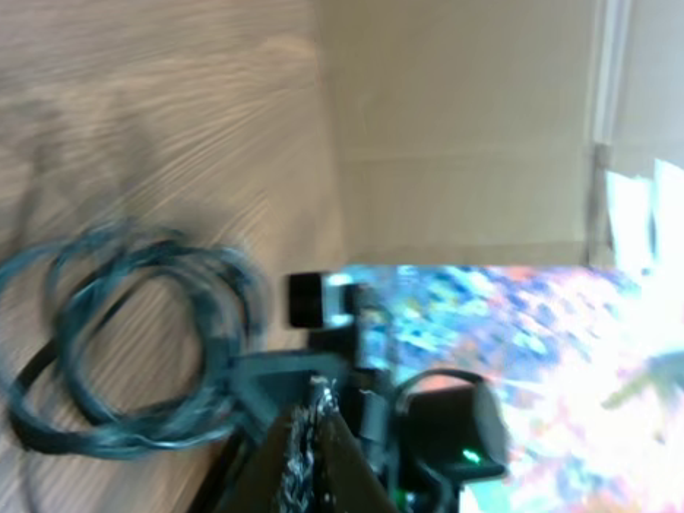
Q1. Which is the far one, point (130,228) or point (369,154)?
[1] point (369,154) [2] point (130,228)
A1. 1

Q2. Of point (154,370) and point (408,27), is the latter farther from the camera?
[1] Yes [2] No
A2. 1

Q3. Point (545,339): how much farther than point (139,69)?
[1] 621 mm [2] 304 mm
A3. 1

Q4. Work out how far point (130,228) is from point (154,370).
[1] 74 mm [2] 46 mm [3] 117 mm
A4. 3

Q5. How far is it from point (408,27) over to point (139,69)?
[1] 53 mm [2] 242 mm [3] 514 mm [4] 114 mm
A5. 3

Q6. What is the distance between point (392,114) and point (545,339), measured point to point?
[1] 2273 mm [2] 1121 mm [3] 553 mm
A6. 3

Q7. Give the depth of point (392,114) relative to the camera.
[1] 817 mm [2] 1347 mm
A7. 1

